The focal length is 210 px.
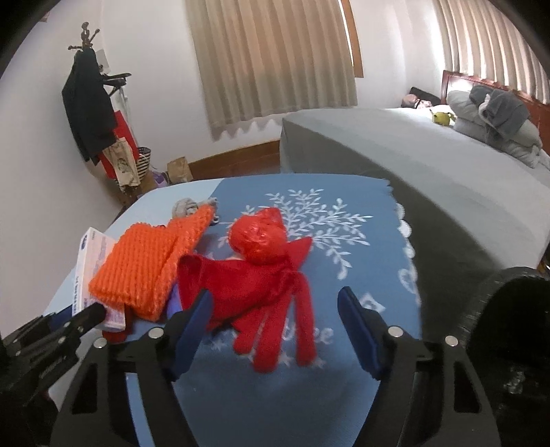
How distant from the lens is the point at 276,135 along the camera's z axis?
2.037 m

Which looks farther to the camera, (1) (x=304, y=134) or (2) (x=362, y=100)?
(2) (x=362, y=100)

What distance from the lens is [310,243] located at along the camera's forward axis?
0.743ft

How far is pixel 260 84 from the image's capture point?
5.280 ft

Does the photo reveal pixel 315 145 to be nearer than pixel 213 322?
No

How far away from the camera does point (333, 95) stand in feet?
5.855

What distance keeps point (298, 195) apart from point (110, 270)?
284mm

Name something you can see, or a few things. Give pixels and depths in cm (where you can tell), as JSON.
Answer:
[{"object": "red bag", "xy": [257, 236], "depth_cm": 18.2}, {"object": "grey bed", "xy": [413, 155], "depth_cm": 54.5}, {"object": "dark blue snowflake cloth", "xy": [344, 220], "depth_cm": 27.3}, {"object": "black trash bag", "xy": [509, 330]}, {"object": "orange net", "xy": [155, 261]}, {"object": "coat rack", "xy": [93, 110]}]

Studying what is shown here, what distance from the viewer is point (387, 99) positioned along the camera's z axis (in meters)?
1.973

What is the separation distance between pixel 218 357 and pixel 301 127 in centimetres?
129.5

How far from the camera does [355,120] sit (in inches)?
40.29

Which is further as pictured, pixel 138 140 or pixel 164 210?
pixel 138 140

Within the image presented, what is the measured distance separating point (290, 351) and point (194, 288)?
3.61 inches

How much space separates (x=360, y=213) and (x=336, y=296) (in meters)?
0.142

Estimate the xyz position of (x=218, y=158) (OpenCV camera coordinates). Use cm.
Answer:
(-59.5, -78.2, 203.1)

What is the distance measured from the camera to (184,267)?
146 millimetres

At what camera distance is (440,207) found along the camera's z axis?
37.0 centimetres

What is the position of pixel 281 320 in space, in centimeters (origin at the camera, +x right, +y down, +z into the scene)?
(0.5, 7.2, 16.7)
